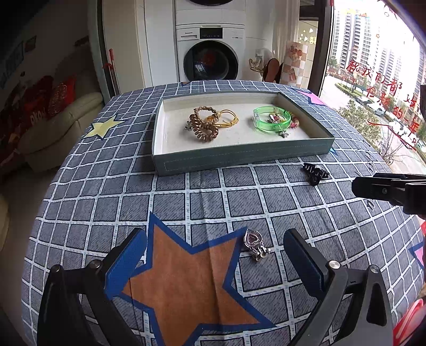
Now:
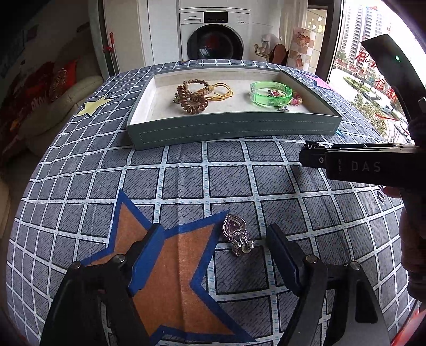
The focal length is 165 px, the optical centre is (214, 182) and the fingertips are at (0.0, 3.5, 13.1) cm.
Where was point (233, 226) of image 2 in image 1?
[252, 238]
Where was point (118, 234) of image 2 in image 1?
[154, 251]
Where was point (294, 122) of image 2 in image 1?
[294, 147]
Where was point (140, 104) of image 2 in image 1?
[157, 132]
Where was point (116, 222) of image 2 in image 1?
[151, 242]
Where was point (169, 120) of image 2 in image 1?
[190, 151]
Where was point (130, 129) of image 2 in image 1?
[155, 158]
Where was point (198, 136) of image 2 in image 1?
[214, 164]
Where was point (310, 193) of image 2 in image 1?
[309, 208]
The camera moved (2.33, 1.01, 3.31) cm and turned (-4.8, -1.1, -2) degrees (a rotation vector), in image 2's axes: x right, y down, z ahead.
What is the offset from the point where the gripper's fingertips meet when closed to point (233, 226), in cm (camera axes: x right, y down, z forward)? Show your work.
In image 1: (252, 238)
Lens distortion: small
With the camera's turn undone = (252, 238) rotated by (4.8, 1.1, 2) degrees = (253, 224)
Disparity in x = 253 - 233 = 20 px
Pixels from centre = 253 - 214 = 39 px
Depth = (focal length × move right - pixels from centre × move ahead) / disparity = (165 × 2.33 - 39 × 3.31) / 20 = (384.45 - 129.09) / 20 = 255.36 / 20 = 12.8 cm
Right of the camera ≈ 1.5 cm
Down from the camera ≈ 3.6 cm
Offset = (right, down, depth) - fingertips = (1.5, 3.6, 12.8) - (0.0, 3.5, 13.1) = (1.5, 0.1, -0.3) cm
If I closed now, would that point be between the fingertips? yes
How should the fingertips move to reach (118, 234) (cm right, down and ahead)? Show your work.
In image 1: (154, 251)
Lens distortion: too large to triangulate
Depth ≈ 11.7 cm
Right of the camera ≈ -8.2 cm
Down from the camera ≈ 4.4 cm
Offset = (right, down, depth) - fingertips = (-8.2, 4.4, 11.7) - (0.0, 3.5, 13.1) = (-8.2, 0.9, -1.4) cm
If I closed now, would that point be between the fingertips? no
